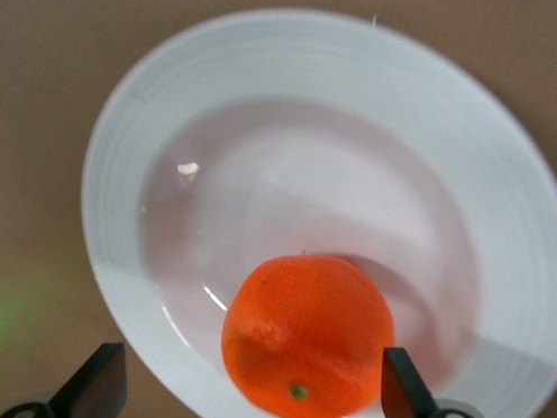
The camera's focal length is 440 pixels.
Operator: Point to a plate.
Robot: (188,79)
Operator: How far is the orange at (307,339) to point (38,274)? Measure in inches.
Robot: 9.6 inches
